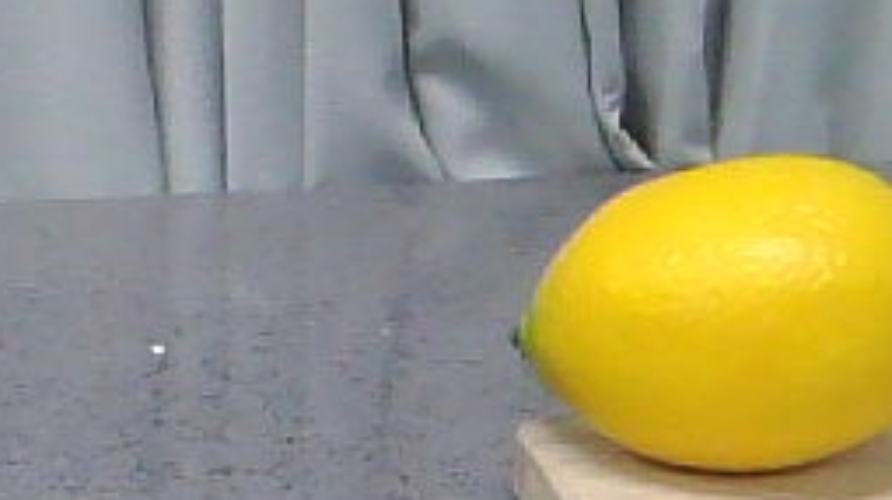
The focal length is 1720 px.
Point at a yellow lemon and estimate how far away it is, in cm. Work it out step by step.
Location: (750, 312)
Opposite edges: (630, 448), (876, 175)
Span in pixels = √((876 − 630)² + (448 − 175)²) = 367 px
Actual span ≈ 7.3 cm
Depth = focal length × actual span / span in pixels = 1720 × 7.3 / 367 = 34.2 cm
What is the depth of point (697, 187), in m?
0.36
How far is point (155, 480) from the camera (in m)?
0.43
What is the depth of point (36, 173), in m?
0.70
